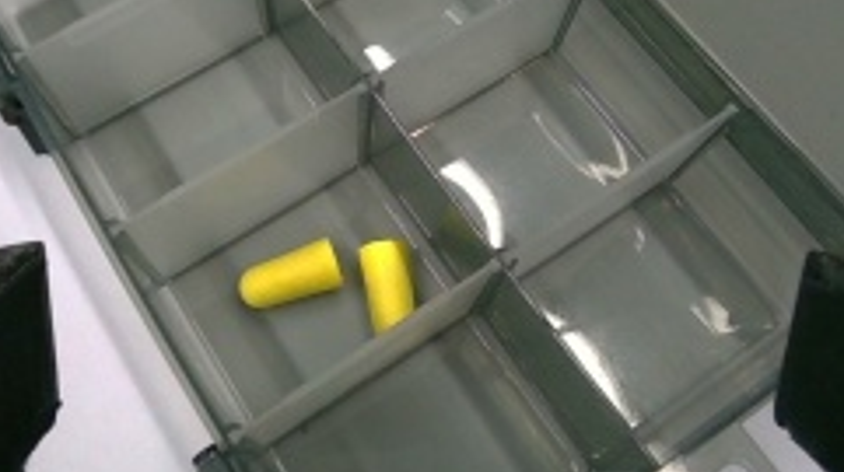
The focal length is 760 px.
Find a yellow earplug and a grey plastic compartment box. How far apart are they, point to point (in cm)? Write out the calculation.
Yellow earplug: pixel (299, 274), depth ≈ 18.1 cm
Grey plastic compartment box: pixel (348, 89), depth ≈ 17.9 cm
Difference in the image plane ≈ 4.5 cm
Depth difference = 18.1 − 17.9 = 0.2 cm
Total distance = √(difference in the image plane² + depth difference²) = √(4.5² + 0.2²) = 4.5 cm
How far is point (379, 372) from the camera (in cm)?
18.4
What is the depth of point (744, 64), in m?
0.210
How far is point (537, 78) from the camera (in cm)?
21.1
